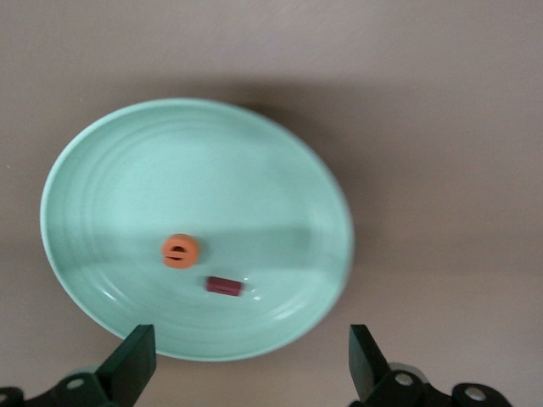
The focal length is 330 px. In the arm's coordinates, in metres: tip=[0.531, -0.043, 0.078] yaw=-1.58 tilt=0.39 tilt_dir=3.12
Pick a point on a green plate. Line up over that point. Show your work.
Green plate: pixel (110, 161)
Going straight down, the gripper lands at: (259, 242)
Offset right in the image ~ -0.091 m
Offset up in the image ~ 0.064 m
Image right, in the arm's axes = (cos(yaw), sin(yaw)) = (cos(-1.58), sin(-1.58)) = (-0.009, -1.000)
Image up, in the arm's axes = (-sin(yaw), cos(yaw)) = (1.000, -0.009)
Move = offset right * image right + offset up * image up = -0.091 * (-0.009, -1.000) + 0.064 * (1.000, -0.009) = (0.065, 0.090) m
Goal = tip + move = (0.531, -0.043) + (0.065, 0.090) = (0.596, 0.047) m
Length of the move = sqrt(0.065**2 + 0.090**2) = 0.111 m
Lined up to begin with (within 0.02 m)? 0.111 >= 0.02, so no
